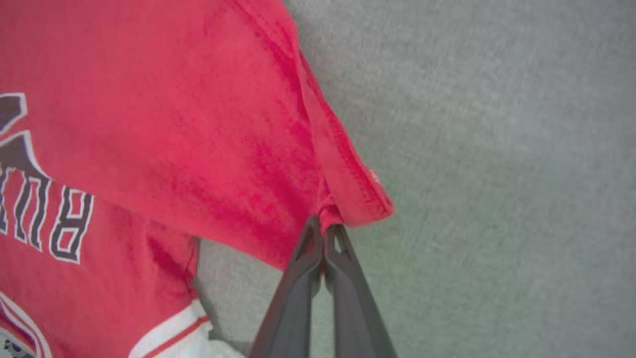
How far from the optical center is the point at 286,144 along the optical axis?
12.5 centimetres

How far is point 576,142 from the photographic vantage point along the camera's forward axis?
0.420 ft

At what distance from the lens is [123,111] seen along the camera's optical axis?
0.13 metres

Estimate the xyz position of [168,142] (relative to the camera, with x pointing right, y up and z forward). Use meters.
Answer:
(-0.080, 0.019, 0.130)

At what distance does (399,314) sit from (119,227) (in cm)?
16.5

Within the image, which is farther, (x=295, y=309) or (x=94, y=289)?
(x=94, y=289)

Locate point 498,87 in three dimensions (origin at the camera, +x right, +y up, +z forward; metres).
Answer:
(0.096, 0.049, 0.128)

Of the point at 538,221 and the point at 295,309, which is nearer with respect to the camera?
the point at 295,309

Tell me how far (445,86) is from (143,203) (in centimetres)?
17.2

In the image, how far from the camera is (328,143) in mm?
118

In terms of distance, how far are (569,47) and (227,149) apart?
19.2 centimetres

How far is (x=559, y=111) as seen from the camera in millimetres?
128

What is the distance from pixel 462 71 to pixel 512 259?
0.10 m

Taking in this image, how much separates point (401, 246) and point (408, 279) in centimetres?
1.9

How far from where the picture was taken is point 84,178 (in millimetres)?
133

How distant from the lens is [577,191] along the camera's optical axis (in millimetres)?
129

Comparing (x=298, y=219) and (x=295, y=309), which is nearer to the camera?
(x=295, y=309)

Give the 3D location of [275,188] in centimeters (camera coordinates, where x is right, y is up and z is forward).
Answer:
(-2.2, -0.5, 12.7)

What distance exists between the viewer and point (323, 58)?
0.427 feet

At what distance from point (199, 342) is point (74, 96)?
154 millimetres

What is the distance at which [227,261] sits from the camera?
139 mm
